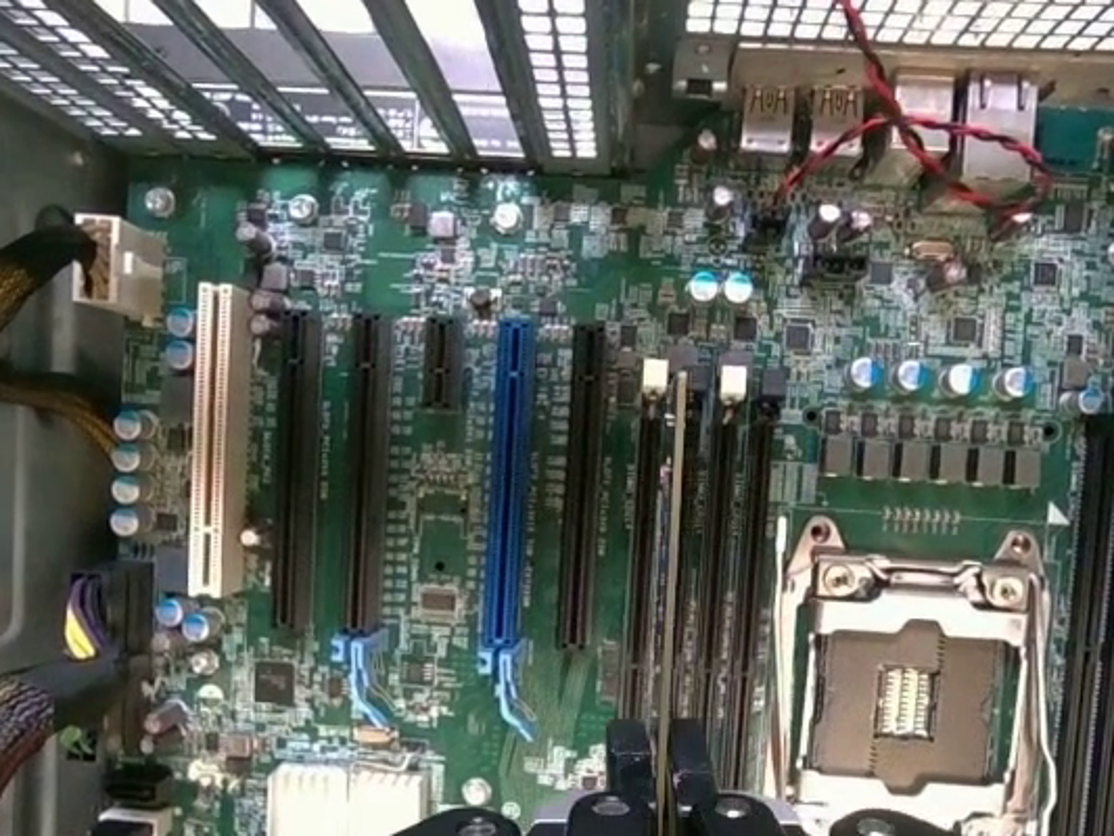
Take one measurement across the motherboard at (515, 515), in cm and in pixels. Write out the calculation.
Actual span ≈ 27.6 cm
Endpoints: (123, 541), (1088, 479)
Span in pixels = √((1088 − 123)² + (541 − 479)²) = 967 px
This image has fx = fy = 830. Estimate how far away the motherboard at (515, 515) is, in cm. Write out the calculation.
Distance from the camera = focal length × actual span / span in pixels = 830 × 27.6 / 967 = 23.7 cm
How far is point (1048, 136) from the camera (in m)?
0.21
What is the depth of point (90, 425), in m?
0.23
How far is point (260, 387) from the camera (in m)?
0.23
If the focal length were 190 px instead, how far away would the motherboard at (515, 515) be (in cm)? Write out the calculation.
Distance from the camera = focal length × actual span / span in pixels = 190 × 27.6 / 967 = 5.4 cm
